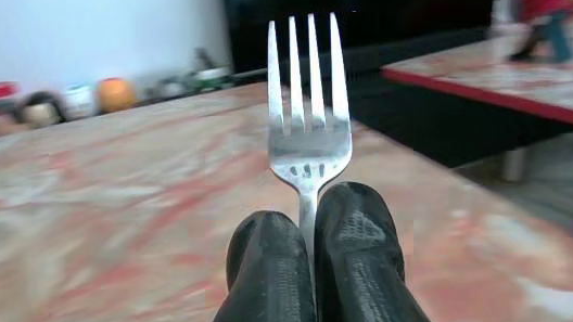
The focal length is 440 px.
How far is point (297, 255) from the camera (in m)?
0.08
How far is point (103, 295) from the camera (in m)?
0.31
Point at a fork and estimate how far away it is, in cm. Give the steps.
Position in the image: (309, 156)
Edge pixels: (269, 154), (351, 154)
Apparent size = 351 - 269 = 82 px
Real size ≈ 2.3 cm
Distance = focal length * real size / apparent size = 440 * 2.3 / 82 = 12.3 cm
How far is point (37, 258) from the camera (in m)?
0.37
